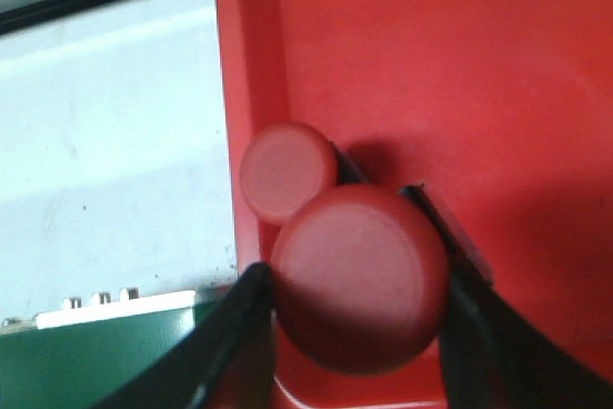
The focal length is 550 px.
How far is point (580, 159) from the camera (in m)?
0.246
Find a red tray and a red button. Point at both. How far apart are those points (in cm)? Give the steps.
Red tray: pixel (504, 53), depth ≈ 26.4 cm
Red button: pixel (359, 260), depth ≈ 10.8 cm
Difference in the image plane ≈ 10.0 cm
Depth difference = 26.4 - 10.8 = 15.6 cm
Straight-line distance = √(difference in the image plane² + depth difference²) = √(10.0² + 15.6²) = 18.5 cm
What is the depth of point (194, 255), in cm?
29.0
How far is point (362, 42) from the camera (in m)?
0.285
